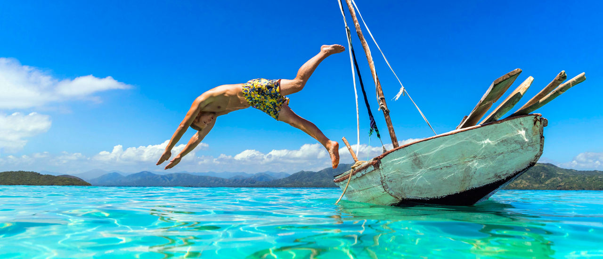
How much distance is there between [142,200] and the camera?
28.0 ft

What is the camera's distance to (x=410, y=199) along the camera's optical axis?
5.95 m

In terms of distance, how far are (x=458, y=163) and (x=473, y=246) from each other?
2.57 m

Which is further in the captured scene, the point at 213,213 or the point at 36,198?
the point at 36,198

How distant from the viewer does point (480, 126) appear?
4918mm

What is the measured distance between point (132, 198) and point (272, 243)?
8872 millimetres

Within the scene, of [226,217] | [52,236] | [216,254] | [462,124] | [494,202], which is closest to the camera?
[216,254]

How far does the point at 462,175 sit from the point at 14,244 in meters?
6.16

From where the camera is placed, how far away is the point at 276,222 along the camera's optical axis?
4.27m

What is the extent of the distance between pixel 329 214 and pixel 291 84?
2.41 m

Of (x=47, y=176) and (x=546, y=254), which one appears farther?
(x=47, y=176)

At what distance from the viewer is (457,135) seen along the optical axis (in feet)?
16.5

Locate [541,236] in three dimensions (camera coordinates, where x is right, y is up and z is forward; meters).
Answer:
(2.69, -1.19, 3.41)

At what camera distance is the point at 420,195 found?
582 centimetres

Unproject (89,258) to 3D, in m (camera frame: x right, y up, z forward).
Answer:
(-1.76, -1.07, 2.54)

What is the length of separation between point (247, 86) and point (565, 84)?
516 centimetres

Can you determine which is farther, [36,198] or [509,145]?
[36,198]

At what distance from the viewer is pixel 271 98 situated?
581cm

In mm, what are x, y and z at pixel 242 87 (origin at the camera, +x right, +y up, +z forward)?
(-1110, 789, 5766)

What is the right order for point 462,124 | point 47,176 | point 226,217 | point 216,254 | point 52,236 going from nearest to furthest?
point 216,254 → point 52,236 → point 226,217 → point 462,124 → point 47,176

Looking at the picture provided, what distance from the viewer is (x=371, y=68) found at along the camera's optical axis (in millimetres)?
9164

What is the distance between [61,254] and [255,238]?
1690mm

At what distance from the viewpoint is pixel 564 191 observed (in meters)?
21.2
